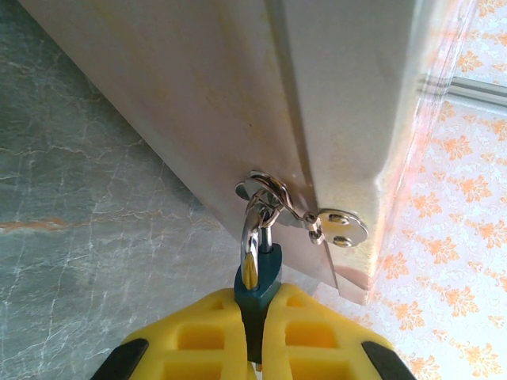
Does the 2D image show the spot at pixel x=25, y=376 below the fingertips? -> Yes.
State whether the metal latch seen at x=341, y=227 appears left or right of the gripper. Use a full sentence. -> The lateral correction needed for the metal latch seen at x=341, y=227 is to the right.
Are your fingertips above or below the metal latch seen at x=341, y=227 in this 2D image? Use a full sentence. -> The fingertips appear below the metal latch seen at x=341, y=227 in the 2D image.
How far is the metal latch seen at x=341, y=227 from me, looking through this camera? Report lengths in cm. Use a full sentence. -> In this image, the depth of the metal latch seen at x=341, y=227 is roughly 7.7 centimeters.
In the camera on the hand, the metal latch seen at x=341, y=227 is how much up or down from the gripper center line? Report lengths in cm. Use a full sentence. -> Seen from the wrist camera, the metal latch seen at x=341, y=227 sits off the gripper axis vertically, at 3.0 centimeters up.
